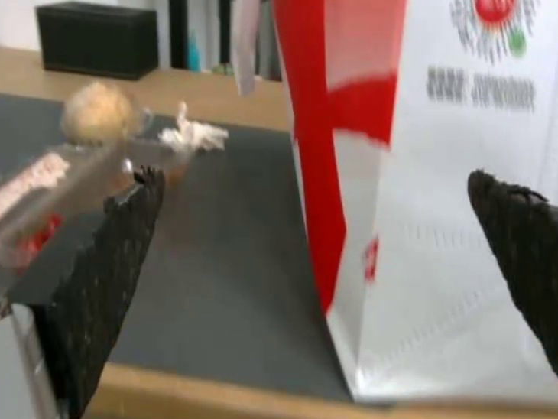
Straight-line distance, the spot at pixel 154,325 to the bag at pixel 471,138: 9.6 inches.
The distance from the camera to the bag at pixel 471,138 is 7.7 inches.
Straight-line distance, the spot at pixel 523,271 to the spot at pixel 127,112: 19.5 inches.
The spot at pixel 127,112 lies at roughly 19.6 inches from the camera.
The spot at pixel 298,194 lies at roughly 18.1 inches from the camera.
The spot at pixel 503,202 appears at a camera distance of 3.9 inches.
